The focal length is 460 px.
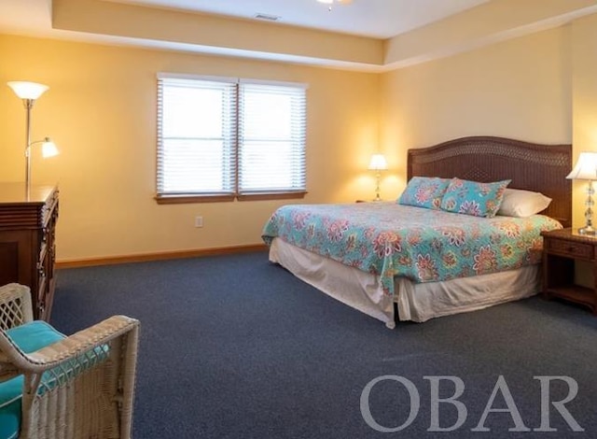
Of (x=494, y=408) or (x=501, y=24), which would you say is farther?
(x=501, y=24)

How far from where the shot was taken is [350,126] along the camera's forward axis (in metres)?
6.42

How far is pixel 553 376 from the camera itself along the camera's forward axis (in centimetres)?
253

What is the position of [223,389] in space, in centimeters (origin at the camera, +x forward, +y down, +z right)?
(239, 87, -39)

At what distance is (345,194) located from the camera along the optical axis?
6.50 meters

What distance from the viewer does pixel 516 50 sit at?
461 cm

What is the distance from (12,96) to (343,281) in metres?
3.76

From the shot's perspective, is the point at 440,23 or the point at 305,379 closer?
the point at 305,379

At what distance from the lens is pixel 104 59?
4.96 metres

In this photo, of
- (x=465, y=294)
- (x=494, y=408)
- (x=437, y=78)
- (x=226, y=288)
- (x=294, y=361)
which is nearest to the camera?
(x=494, y=408)

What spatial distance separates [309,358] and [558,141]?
3164 mm

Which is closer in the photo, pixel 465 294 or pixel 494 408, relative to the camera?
pixel 494 408

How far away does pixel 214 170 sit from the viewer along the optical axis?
5.66m

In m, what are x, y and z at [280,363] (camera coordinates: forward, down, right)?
(2.69, 0.84, -0.11)

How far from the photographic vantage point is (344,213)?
4363 mm

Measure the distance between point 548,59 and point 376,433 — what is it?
390 centimetres

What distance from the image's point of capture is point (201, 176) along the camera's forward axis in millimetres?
5594

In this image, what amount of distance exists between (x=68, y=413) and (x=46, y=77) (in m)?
4.27

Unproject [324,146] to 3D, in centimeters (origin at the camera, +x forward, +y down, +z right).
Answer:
(627, -99, 35)

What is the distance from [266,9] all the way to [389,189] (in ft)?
9.74

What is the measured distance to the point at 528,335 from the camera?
3.11 meters

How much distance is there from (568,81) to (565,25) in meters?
0.50

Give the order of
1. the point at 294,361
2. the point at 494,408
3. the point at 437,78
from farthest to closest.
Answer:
1. the point at 437,78
2. the point at 294,361
3. the point at 494,408
